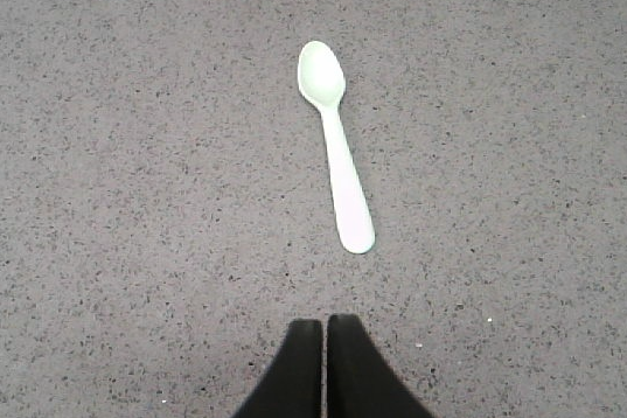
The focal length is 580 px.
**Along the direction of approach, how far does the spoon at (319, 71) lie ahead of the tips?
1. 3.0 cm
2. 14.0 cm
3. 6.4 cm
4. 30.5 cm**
4

